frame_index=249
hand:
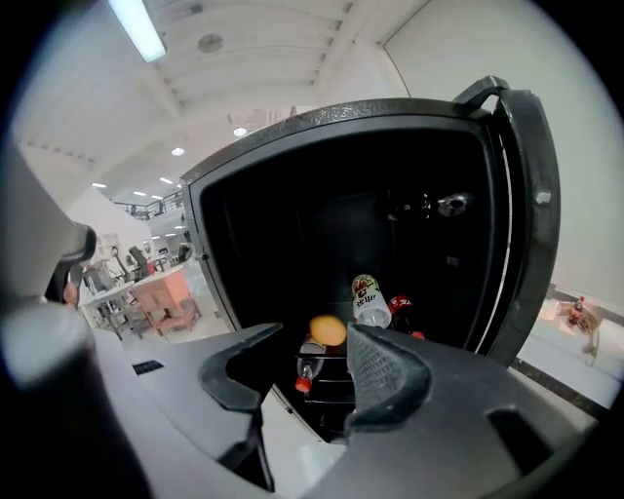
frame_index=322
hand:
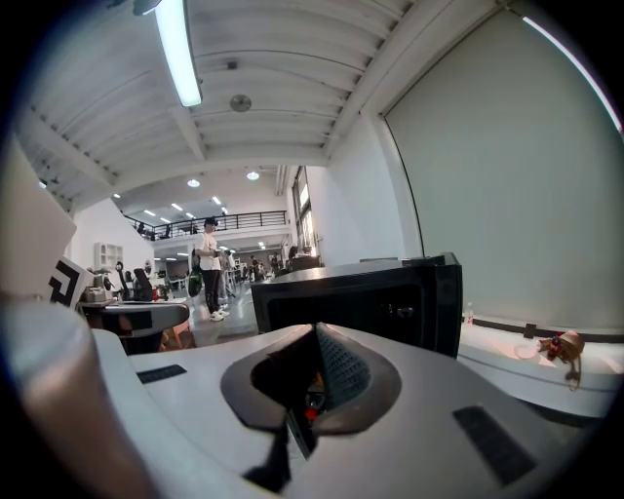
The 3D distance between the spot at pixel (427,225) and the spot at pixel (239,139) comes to two thousand seven hundred fifty-seven millimetres.
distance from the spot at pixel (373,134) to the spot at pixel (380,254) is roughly one thousand three hundred forty-three millimetres
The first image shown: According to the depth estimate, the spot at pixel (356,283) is four hundred eight millimetres from the camera.
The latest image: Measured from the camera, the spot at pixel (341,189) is two thousand one hundred eighty millimetres away.
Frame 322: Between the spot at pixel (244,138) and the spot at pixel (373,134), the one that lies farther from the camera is the spot at pixel (244,138).
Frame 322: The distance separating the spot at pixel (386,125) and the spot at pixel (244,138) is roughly two thousand seventeen millimetres.
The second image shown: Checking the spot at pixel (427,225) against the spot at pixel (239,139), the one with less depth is the spot at pixel (427,225).
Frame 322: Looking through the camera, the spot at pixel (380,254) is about one thousand five hundred thirty-nine millimetres away.
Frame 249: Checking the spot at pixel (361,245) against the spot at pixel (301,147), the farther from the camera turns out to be the spot at pixel (361,245).
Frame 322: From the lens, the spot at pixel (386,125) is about one thousand three hundred twenty-one millimetres away.
